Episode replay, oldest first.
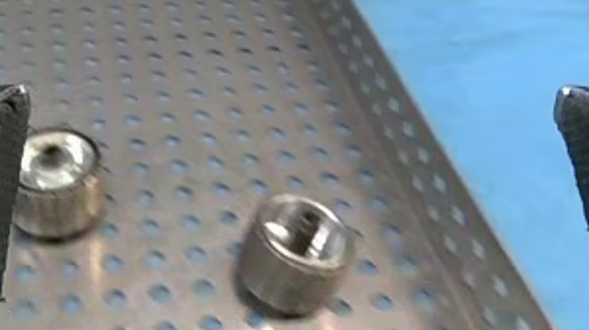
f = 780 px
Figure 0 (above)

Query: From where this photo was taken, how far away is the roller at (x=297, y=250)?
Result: 253 mm
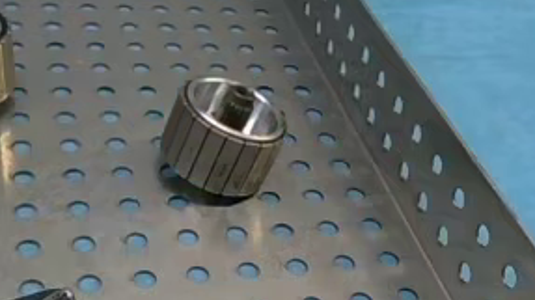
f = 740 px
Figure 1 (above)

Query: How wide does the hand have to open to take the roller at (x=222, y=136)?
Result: 35 mm
